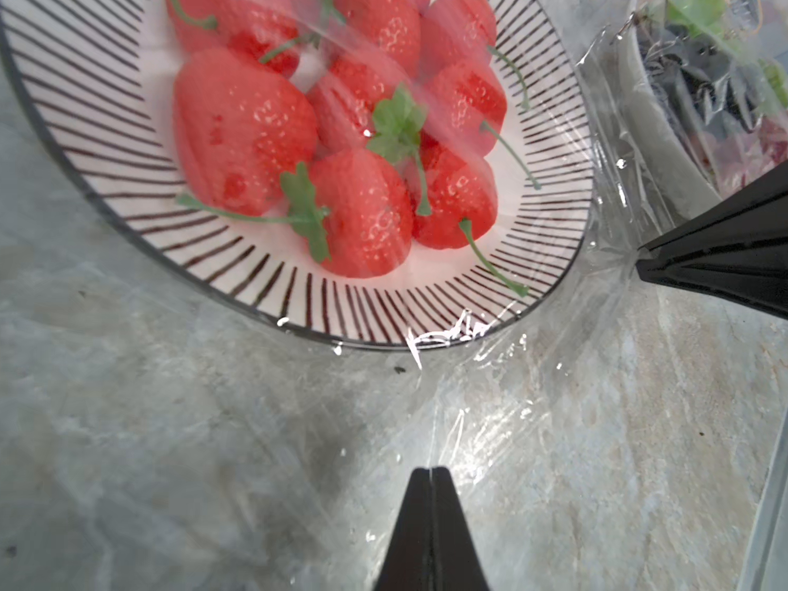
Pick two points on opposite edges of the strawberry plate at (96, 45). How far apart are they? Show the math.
Physical size ≈ 19.0 cm
Edges: (51, 154), (594, 154)
Size in pixels = 594 − 51 = 543 px
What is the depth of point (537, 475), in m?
0.151
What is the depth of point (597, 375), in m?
0.181
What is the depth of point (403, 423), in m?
0.132
